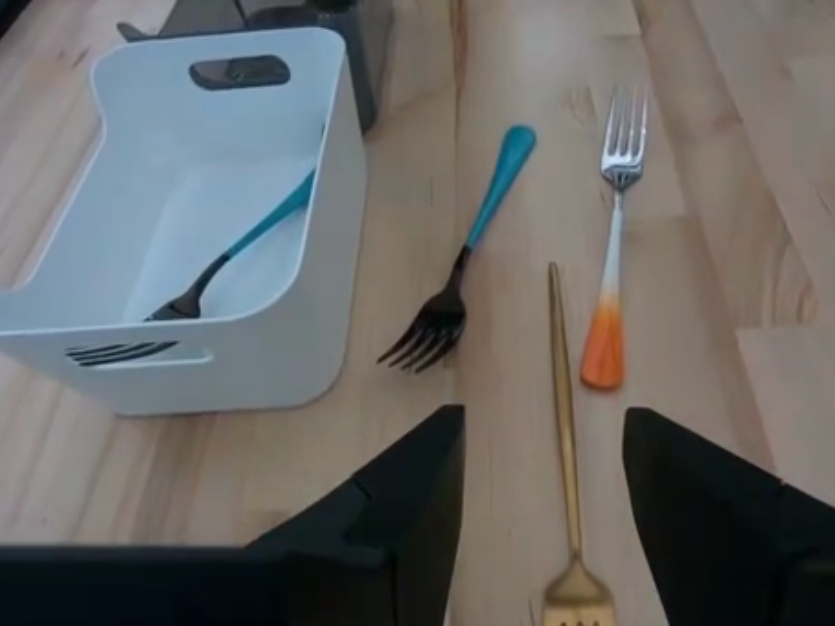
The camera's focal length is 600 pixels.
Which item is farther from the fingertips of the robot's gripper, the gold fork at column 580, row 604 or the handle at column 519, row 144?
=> handle
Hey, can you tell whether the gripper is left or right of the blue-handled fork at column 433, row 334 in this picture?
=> right
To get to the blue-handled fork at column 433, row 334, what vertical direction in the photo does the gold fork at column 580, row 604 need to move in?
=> up
